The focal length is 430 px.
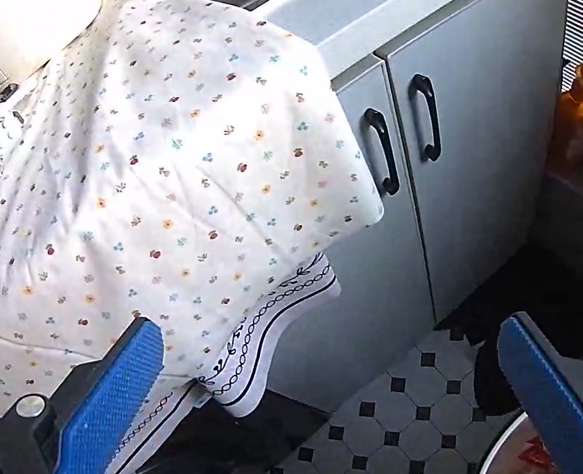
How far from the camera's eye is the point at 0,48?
41.0 centimetres

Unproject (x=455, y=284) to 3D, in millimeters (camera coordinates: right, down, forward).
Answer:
(335, 104, 835)

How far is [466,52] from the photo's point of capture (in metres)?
0.384

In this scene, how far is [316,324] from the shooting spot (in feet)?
1.954

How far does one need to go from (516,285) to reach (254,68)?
0.949 metres

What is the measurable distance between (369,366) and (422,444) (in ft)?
0.884

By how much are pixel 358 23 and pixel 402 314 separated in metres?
0.600

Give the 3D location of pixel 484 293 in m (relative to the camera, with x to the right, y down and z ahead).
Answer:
(0.491, 0.154, 1.009)

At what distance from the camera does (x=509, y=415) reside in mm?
879

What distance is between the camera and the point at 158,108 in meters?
0.296

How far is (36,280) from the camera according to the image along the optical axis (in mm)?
269

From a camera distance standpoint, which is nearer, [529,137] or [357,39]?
[357,39]

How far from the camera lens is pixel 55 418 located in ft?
0.236

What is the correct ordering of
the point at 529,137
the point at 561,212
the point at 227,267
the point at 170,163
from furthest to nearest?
the point at 561,212, the point at 529,137, the point at 227,267, the point at 170,163

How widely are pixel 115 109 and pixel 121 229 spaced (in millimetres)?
103

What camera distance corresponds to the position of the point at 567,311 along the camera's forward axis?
35.50 inches

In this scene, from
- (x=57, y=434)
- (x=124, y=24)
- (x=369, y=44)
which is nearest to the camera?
(x=57, y=434)

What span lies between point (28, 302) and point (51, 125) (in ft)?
0.607

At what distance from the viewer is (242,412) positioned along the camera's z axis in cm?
46.2

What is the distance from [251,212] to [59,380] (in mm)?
234

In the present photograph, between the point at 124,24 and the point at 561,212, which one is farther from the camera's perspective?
the point at 561,212

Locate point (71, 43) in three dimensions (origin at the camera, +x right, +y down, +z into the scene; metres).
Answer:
(-0.298, -0.246, 0.469)
